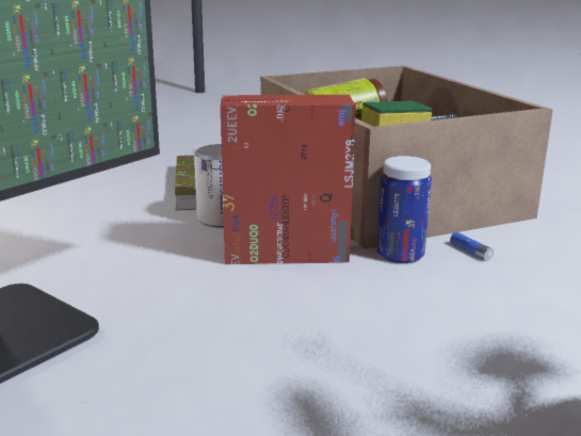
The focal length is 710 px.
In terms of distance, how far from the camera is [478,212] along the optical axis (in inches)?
41.05

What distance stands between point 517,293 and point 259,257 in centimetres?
32.6

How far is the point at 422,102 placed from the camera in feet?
4.318

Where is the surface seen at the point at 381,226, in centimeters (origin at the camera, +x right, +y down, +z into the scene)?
(12.0, 1.1, 93.8)

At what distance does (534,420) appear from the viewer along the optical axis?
0.639 metres

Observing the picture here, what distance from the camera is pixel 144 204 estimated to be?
1.140 m

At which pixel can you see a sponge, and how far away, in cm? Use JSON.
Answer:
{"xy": [394, 113], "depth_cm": 109.9}

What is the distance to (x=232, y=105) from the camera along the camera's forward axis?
85.6 centimetres

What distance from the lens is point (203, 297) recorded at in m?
0.847

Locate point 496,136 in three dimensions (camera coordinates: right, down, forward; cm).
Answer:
(29.1, -11.5, 100.7)

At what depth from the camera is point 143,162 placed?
4.423 feet

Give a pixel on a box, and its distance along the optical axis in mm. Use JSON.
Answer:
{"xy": [287, 178], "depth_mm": 892}

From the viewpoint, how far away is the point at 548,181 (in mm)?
1257

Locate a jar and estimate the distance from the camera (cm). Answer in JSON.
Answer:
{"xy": [404, 209], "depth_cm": 90.7}
